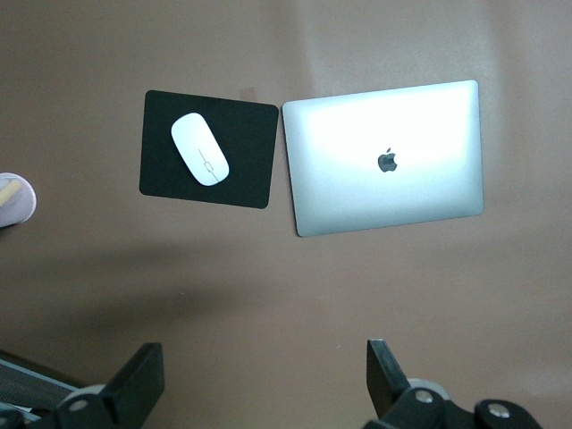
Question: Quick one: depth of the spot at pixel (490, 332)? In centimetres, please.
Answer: Approximately 59.1 cm.

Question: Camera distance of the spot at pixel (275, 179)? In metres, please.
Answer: Approximately 0.549 m.

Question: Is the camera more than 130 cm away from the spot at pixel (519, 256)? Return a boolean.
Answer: False

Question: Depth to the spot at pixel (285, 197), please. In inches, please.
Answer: Approximately 21.8 in.

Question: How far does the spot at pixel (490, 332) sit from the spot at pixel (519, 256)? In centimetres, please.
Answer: Approximately 13.8 cm.

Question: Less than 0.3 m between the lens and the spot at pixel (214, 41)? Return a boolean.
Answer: False

